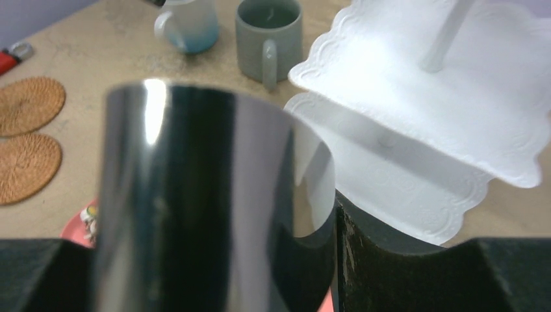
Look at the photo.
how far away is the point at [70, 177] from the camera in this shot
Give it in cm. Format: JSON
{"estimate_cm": 34}
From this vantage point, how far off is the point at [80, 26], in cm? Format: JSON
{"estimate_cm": 49}
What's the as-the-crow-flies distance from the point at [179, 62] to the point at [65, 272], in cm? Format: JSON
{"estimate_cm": 46}
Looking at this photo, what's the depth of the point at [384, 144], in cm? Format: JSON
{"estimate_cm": 36}
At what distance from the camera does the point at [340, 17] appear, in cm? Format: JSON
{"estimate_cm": 27}
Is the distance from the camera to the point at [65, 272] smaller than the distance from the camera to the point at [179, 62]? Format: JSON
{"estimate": true}
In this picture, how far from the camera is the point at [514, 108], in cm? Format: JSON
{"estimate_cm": 22}
